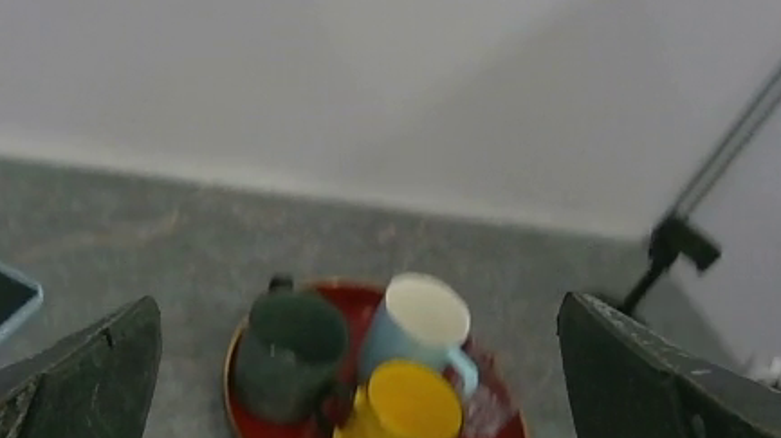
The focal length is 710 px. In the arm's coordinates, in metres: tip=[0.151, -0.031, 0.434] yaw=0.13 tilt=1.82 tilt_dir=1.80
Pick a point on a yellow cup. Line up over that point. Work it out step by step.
Yellow cup: at (403, 426)
Spot straight below the gripper: below the picture
Error right in the picture: about 0.151 m
Error up in the picture: about 0.256 m
Picture right, in the arm's axes = (cos(yaw), sin(yaw)) = (cos(0.13), sin(0.13)) = (0.992, 0.130)
Picture up, in the arm's axes = (-sin(yaw), cos(yaw)) = (-0.130, 0.992)
Move = error right * picture right + error up * picture up = 0.151 * (0.992, 0.130) + 0.256 * (-0.130, 0.992) = (0.117, 0.274) m
Target = tip + move = (0.151, -0.031) + (0.117, 0.274) = (0.268, 0.243) m
Distance to move = sqrt(0.117^2 + 0.274^2) = 0.298 m
Already lined up (within 0.02 m)? 0.298 >= 0.02, so no
